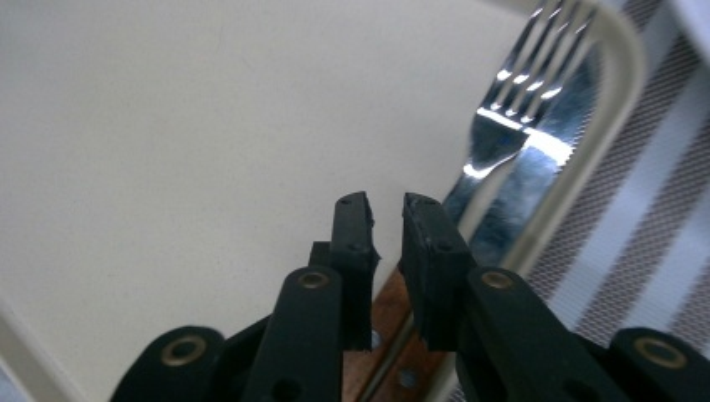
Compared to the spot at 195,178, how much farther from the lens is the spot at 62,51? 3.8 centimeters
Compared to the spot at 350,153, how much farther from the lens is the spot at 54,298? 2.4 centimeters
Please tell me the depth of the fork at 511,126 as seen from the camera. 14.2 centimeters
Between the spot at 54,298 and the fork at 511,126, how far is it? 23.0 centimeters
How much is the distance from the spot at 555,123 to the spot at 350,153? 8.1 centimeters
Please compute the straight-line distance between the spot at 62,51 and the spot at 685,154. 30.9 centimeters
